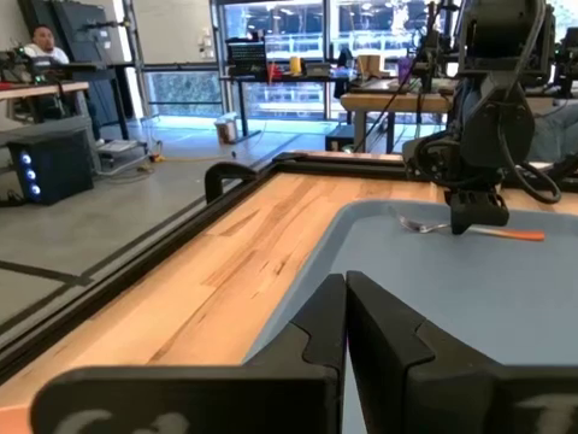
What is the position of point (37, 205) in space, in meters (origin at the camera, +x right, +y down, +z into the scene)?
(-1.755, -0.079, 2.795)

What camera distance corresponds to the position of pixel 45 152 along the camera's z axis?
2.742 meters

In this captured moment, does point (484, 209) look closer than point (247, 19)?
Yes

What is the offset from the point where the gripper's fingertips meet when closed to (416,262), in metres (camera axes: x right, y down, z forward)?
(0.134, 0.033, 0.343)

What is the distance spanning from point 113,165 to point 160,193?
77.2cm

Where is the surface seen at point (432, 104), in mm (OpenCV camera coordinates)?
(628, -491, 1672)

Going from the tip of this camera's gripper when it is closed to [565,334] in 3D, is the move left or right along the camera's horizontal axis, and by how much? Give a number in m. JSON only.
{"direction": "right", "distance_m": 0.227}

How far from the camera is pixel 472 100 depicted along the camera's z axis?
359 millimetres

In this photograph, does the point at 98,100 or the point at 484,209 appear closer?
the point at 484,209

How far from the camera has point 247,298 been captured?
1.351 feet

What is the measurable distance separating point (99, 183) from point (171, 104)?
1844mm

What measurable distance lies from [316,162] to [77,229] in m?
2.081

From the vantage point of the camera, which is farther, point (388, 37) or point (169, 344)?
point (388, 37)

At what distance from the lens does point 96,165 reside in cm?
322.8

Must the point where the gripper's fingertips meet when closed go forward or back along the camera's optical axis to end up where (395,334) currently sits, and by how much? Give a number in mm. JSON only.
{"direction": "back", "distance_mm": 40}

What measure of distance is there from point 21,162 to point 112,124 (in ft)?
4.342

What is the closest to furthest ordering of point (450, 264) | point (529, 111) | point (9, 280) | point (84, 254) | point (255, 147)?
point (529, 111), point (450, 264), point (9, 280), point (84, 254), point (255, 147)

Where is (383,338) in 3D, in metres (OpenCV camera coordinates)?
(0.017, 0.022, 0.069)

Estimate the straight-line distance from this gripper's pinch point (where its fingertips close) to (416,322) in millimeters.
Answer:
37

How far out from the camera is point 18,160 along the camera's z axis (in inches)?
106.26

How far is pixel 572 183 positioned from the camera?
0.623m

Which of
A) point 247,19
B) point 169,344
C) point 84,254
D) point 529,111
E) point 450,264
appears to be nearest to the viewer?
point 529,111

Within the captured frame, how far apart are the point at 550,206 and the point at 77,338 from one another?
0.646m

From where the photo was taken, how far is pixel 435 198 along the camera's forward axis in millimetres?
635

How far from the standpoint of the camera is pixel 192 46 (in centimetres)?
432.2

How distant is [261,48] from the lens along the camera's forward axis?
11.614 feet

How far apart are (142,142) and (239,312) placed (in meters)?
3.451
